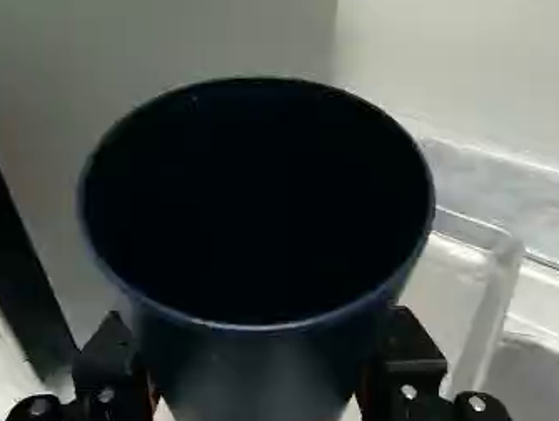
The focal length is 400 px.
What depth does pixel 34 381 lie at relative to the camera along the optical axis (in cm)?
23.6

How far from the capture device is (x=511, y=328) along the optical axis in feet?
1.153

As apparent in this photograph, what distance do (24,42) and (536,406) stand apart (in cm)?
45.9

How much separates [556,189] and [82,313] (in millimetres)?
436

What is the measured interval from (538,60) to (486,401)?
0.372 meters

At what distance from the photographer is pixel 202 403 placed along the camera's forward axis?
0.096 m

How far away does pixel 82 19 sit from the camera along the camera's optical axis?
18.1cm

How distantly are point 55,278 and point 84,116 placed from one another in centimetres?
9.5

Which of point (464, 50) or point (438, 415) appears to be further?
point (464, 50)

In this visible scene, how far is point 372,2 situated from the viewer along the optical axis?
434 millimetres

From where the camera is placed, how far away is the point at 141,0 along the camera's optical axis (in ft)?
0.669

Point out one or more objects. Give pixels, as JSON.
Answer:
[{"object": "clear-walled tray", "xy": [478, 306]}]

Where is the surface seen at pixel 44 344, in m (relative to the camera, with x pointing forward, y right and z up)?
(0.232, -0.145, -0.083)

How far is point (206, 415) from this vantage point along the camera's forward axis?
10.1cm

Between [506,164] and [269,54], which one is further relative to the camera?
[506,164]

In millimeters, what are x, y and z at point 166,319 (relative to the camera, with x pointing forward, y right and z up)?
(71, -21, -20)

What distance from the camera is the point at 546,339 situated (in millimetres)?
343
